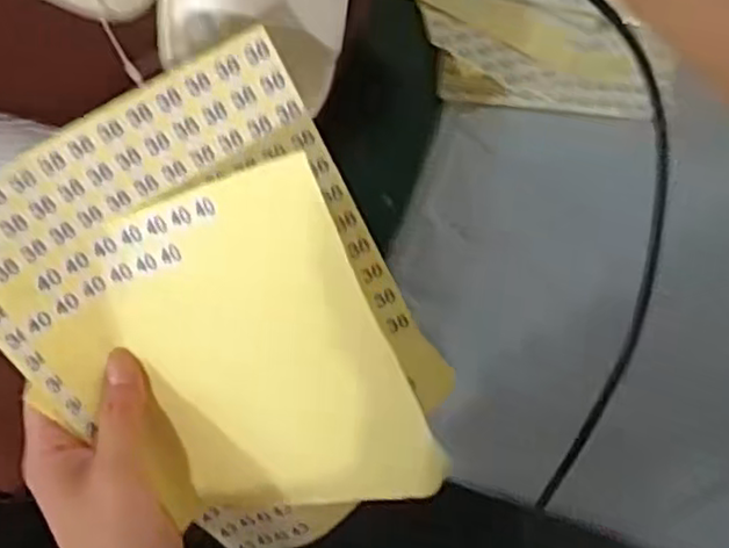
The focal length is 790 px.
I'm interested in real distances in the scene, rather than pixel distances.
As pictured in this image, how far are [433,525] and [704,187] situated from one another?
10.79 inches

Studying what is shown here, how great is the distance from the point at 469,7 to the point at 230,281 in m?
0.355

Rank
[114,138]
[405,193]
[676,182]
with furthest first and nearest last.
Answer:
[405,193]
[676,182]
[114,138]

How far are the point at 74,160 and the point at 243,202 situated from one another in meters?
0.077

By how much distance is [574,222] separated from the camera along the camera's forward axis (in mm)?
542

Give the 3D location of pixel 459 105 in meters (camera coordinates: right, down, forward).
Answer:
(0.069, -0.123, 0.573)

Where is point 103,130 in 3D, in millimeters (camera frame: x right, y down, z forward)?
(-109, -60, 325)

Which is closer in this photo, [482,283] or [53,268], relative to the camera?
[53,268]

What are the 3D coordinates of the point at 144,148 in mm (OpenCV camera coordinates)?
(-94, -54, 332)

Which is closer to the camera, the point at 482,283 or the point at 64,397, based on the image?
the point at 64,397

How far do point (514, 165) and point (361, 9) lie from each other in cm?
15.8

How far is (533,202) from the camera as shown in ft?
1.817

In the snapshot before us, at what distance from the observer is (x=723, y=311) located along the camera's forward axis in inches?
17.65

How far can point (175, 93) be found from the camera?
32.5cm

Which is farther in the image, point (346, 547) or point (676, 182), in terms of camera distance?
point (346, 547)

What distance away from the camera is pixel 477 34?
58.9cm

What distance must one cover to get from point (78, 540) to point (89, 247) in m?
0.129

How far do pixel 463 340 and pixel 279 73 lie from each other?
0.925 feet

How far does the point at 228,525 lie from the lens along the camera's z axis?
0.420 meters

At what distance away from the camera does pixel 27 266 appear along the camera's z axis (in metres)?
0.336

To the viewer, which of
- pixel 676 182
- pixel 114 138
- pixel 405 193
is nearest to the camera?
pixel 114 138

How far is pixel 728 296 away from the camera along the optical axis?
0.445 m

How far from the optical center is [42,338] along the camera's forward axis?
0.350 metres
